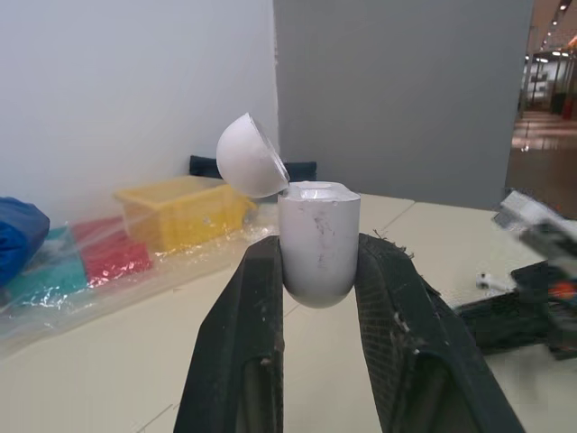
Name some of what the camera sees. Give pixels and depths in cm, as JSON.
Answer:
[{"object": "open earbud case", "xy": [318, 229], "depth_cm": 8.2}]

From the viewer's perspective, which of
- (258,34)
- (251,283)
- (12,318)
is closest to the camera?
(251,283)

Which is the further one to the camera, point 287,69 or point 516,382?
point 287,69

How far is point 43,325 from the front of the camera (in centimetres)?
34.0

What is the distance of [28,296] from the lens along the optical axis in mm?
371

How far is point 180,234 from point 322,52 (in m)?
0.584

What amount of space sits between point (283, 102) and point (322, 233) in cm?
87.8

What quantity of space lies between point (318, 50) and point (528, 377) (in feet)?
2.604

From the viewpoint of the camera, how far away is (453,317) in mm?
64

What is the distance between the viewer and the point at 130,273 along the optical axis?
42.7cm

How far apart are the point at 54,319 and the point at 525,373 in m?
0.410

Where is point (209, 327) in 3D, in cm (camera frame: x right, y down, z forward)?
(-1.5, 2.1, 6.6)

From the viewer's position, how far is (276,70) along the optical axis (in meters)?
0.896

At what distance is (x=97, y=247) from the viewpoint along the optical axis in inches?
18.41

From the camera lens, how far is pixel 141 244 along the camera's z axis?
475 mm

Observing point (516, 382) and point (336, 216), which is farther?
point (516, 382)

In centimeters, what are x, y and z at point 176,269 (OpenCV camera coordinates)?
(-14.4, 6.5, 44.3)

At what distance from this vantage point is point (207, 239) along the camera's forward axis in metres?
0.523
